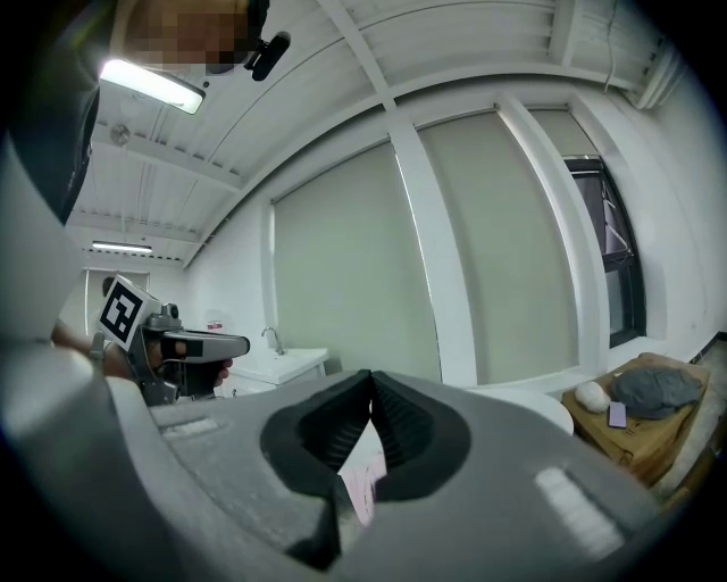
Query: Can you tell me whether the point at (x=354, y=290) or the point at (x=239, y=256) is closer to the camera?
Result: The point at (x=354, y=290)
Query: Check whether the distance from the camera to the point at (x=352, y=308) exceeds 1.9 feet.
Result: Yes
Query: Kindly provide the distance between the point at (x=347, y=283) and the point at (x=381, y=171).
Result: 3.5 feet
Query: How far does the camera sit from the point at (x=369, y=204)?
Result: 4.6 feet
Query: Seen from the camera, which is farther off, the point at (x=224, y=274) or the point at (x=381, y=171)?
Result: The point at (x=224, y=274)
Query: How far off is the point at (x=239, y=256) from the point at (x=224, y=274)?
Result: 1.9 feet
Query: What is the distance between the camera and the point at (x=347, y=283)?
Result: 4.8 feet
